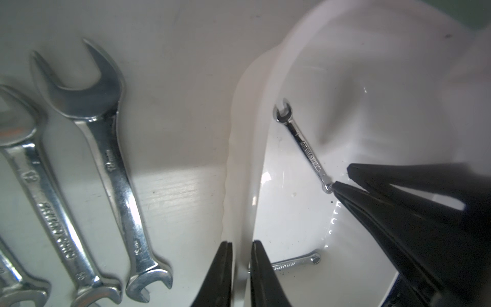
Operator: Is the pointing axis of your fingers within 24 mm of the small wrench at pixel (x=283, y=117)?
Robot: No.
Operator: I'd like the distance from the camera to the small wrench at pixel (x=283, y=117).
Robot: 131 mm.
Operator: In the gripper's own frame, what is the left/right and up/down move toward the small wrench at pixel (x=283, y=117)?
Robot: Right by 31 mm, up by 50 mm.
